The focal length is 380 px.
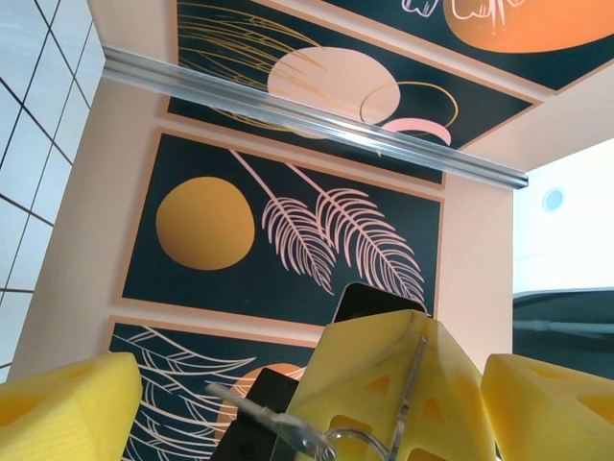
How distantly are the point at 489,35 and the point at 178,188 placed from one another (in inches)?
21.92

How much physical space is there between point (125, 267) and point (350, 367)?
641 mm

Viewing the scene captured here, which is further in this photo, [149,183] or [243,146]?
[243,146]

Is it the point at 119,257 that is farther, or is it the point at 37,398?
the point at 119,257

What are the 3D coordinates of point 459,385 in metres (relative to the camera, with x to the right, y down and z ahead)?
(0.034, 0.034, 0.084)

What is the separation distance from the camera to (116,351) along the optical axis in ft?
2.034

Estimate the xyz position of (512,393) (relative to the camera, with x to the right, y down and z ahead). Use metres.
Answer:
(0.045, 0.035, 0.081)

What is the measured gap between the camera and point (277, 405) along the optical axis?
0.148 m

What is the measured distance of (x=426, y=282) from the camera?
2.686 ft

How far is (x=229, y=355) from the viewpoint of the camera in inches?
26.54

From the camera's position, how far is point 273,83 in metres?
0.712

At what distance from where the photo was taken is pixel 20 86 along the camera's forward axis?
1.315 ft

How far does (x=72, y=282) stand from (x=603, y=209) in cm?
158.5

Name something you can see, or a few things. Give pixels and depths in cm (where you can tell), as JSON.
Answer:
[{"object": "key", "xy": [251, 408], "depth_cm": 14.1}, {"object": "wire ring", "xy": [370, 440]}]

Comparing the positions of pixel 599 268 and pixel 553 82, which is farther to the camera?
pixel 599 268

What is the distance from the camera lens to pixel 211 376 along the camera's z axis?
0.658 m

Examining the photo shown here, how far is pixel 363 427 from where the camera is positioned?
85mm

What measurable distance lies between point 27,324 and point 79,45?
1.337 feet
